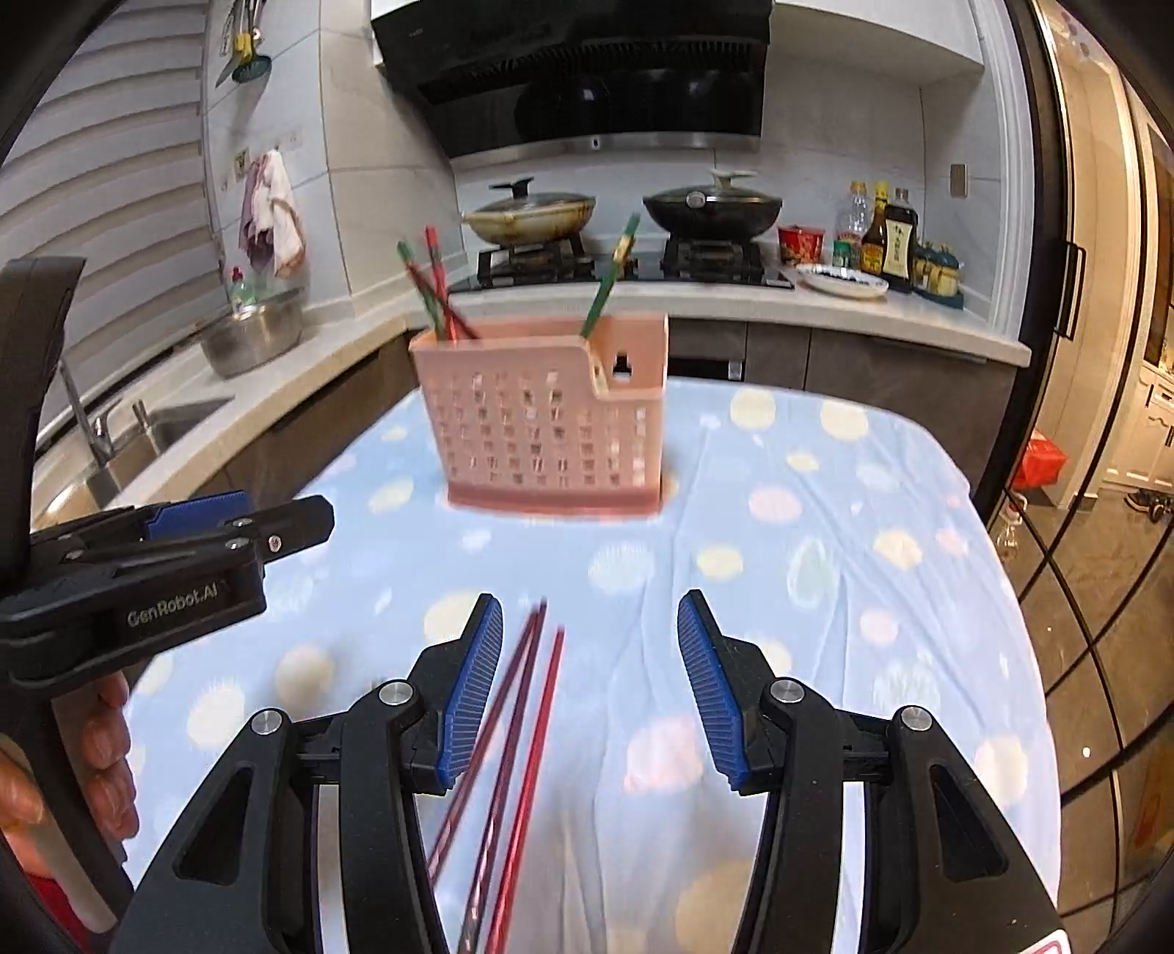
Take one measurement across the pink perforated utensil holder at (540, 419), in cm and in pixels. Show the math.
Real size: about 15.6 cm
Edge pixels: (538, 318), (542, 514)
Size in pixels = sqrt((542 - 538)^2 + (514 - 318)^2) = 196 px
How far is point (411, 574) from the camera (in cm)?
32.1
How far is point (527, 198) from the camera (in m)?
0.91
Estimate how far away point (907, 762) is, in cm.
5.5
